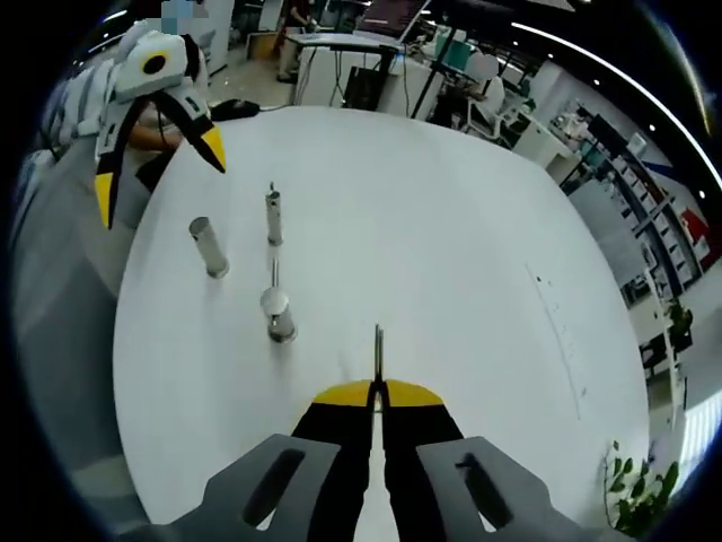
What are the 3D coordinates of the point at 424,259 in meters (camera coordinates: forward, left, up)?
(0.281, -0.063, 0.020)

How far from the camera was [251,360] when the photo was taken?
17.5cm

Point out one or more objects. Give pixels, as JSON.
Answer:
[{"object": "thin cotter pin", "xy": [379, 351]}]

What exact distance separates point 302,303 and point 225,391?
0.11m

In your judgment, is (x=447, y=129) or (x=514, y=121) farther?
(x=514, y=121)

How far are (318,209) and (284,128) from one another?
23.1 centimetres

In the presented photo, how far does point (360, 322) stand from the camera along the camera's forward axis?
0.22m

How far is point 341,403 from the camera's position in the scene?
8.2 centimetres

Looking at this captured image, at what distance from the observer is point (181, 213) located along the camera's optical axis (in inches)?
8.69

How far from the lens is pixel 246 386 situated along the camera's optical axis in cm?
16.3

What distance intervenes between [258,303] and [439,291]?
190 millimetres

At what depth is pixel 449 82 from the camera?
6.046 ft

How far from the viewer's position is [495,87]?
1348mm

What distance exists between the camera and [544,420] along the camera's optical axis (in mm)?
209

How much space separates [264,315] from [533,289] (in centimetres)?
37.1

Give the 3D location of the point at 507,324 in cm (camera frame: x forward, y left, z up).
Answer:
(26.7, -17.2, -6.2)

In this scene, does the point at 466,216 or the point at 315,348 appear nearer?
the point at 315,348

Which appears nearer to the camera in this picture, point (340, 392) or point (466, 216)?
point (340, 392)
